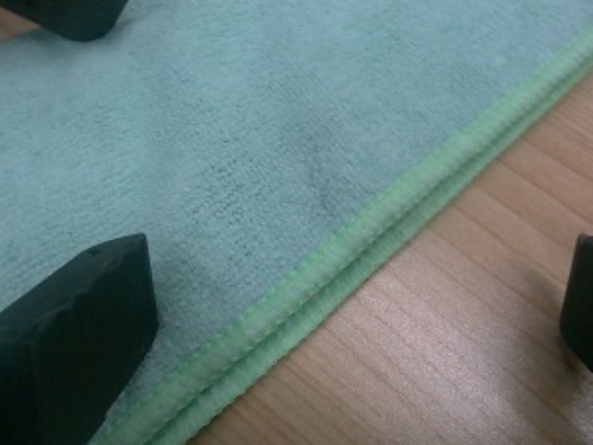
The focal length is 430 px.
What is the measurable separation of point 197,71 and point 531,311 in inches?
4.06

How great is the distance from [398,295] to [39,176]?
8.9 cm

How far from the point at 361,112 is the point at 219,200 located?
0.155 ft

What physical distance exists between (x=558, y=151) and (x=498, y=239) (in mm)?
34

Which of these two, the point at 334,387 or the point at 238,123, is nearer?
the point at 334,387

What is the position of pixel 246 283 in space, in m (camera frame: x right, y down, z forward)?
(-0.012, 0.014, 0.101)

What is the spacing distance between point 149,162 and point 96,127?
0.018 meters

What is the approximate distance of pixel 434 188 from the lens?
0.360ft

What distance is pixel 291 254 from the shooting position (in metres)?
0.104

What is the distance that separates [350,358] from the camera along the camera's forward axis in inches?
3.66

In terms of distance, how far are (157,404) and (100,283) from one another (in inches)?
1.05

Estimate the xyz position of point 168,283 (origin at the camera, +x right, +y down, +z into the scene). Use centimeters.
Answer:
(-2.7, 1.3, 9.1)

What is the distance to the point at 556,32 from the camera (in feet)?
0.423

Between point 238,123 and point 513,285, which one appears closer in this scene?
point 513,285

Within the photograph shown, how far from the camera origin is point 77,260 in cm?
7.5

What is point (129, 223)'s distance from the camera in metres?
0.097

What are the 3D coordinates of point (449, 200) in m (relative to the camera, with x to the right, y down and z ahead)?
(0.040, -0.006, 0.108)

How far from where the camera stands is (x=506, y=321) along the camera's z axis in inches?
3.69

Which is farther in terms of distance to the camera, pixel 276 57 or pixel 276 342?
pixel 276 57

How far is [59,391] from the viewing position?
60mm

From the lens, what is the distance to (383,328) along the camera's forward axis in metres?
0.095
